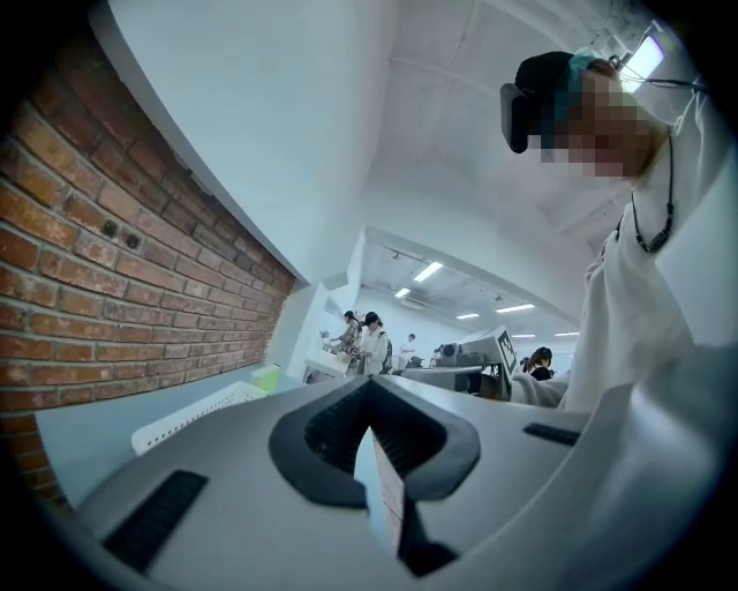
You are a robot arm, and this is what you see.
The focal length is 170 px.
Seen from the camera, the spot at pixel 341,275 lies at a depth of 1.41 metres.
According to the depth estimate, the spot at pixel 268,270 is 0.91 metres from the camera.
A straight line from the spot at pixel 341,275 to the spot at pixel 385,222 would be 0.69 metres long.
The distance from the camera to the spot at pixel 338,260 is 1.38 metres.
